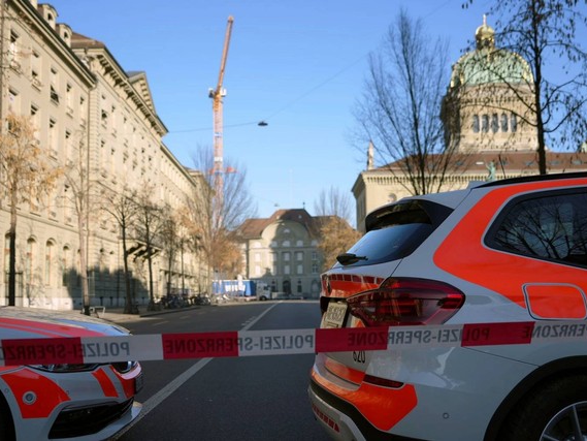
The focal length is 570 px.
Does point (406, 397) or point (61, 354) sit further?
point (61, 354)

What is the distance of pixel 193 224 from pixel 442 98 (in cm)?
3035

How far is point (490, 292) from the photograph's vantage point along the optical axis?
2833mm

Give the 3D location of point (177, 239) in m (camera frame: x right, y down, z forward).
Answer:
(-9.18, 1.48, 45.34)

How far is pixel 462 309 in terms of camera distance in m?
2.80

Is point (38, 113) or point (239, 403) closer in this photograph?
point (239, 403)

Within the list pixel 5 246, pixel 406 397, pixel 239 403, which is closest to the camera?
pixel 406 397

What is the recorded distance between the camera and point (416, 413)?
273 cm

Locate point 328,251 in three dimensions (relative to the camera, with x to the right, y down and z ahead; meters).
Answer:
(4.30, 3.80, 69.93)

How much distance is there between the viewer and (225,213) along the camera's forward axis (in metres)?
57.0

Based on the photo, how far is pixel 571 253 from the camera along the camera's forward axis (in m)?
3.05

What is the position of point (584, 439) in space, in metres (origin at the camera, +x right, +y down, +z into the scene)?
(1.44, 1.08, 2.81)

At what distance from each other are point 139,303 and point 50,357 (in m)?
52.4

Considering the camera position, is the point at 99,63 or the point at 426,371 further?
the point at 99,63

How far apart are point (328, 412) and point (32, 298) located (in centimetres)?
2985

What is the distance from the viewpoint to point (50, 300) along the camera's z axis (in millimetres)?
31427

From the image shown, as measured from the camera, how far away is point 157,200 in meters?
59.3

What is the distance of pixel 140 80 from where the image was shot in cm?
5307

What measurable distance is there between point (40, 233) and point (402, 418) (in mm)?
31909

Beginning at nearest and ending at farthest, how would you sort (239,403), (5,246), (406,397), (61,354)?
(406,397)
(61,354)
(239,403)
(5,246)

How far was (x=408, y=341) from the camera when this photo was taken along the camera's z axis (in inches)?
110

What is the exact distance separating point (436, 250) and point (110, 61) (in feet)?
144

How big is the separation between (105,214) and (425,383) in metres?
41.6
